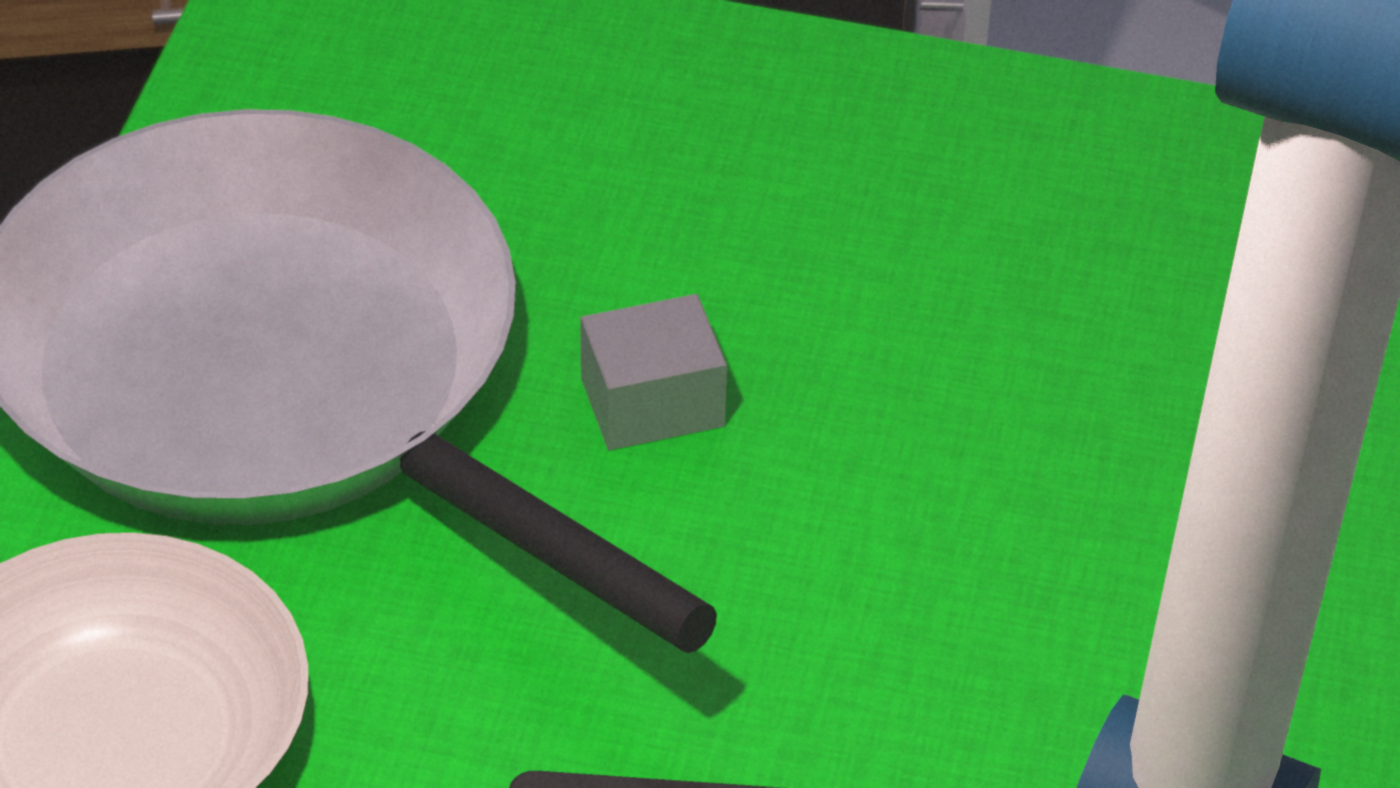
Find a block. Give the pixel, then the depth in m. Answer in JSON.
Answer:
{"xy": [653, 371], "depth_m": 1.563}

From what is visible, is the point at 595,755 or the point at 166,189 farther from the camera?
the point at 166,189

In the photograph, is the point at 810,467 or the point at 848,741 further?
the point at 810,467

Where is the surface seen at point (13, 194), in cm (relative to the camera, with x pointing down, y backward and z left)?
(-15.5, -278.2, 53.2)

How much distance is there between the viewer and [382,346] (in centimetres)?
162.1

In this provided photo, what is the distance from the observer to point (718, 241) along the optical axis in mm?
1677

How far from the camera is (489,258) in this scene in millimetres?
1614

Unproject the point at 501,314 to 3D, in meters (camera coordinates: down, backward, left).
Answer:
(-0.035, -1.585, 0.088)

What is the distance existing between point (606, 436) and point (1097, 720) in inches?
10.01

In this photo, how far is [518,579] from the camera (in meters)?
1.535

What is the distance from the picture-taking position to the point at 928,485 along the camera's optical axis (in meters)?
1.576

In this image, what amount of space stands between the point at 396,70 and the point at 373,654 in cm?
36.4

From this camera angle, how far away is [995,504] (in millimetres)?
1569

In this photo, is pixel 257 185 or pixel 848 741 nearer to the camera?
pixel 848 741

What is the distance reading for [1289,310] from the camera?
1.049m

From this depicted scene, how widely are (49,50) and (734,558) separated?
4.230 ft

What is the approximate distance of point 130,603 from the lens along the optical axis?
150.3cm

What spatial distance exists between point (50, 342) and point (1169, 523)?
19.95 inches
